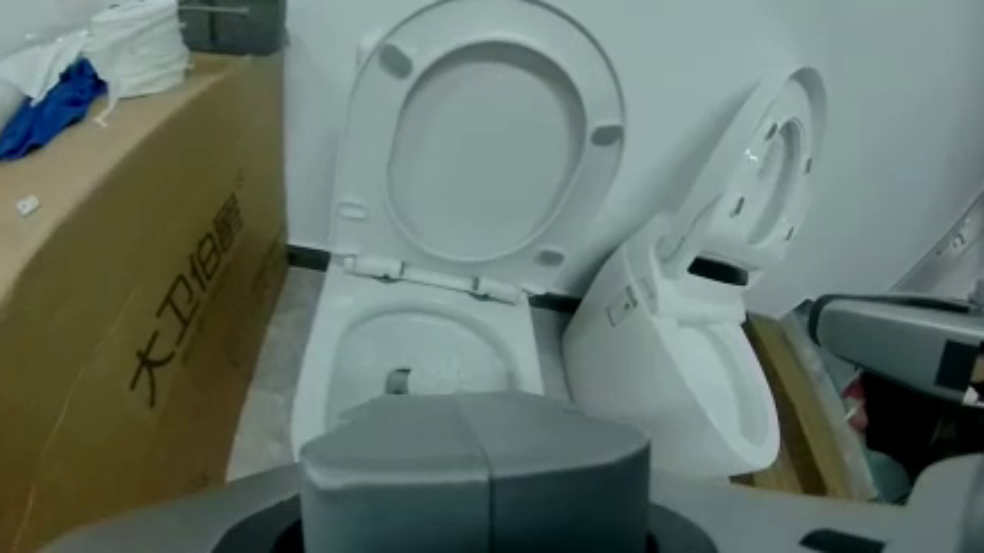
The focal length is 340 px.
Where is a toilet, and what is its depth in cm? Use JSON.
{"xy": [484, 132], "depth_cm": 40.0}
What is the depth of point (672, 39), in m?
0.532
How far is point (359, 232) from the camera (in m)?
0.473
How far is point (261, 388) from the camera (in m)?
0.717
